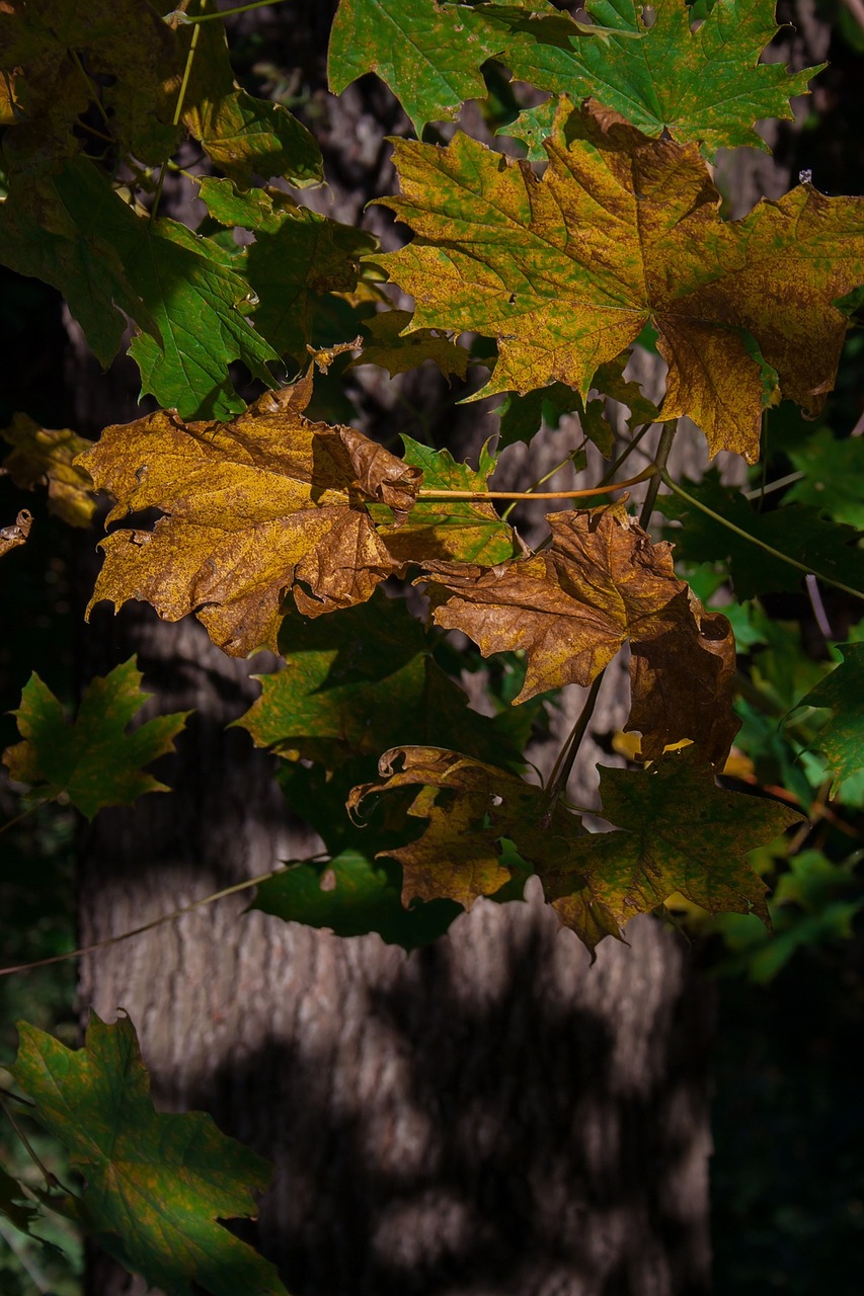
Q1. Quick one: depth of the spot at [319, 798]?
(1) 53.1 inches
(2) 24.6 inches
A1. 2

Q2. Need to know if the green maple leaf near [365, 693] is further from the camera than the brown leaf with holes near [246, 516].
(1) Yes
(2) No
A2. 1

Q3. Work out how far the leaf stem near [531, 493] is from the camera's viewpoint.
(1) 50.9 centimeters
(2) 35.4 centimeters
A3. 1

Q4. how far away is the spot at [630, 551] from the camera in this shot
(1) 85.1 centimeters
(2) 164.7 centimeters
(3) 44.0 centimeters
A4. 3

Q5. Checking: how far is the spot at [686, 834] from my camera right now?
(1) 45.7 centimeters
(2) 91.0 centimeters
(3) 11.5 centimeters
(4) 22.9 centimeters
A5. 1

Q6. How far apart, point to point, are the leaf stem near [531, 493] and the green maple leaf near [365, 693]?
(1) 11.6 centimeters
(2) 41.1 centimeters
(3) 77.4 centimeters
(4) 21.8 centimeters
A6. 1

